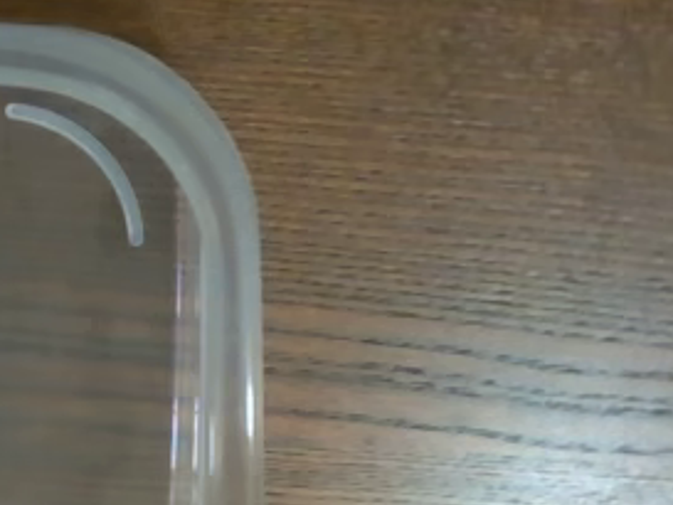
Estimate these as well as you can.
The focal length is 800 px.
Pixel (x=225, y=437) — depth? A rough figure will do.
It's about 7 inches away.
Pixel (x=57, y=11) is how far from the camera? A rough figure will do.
6 inches or so.
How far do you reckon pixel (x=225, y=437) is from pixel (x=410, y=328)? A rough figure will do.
The distance is about 2 inches.
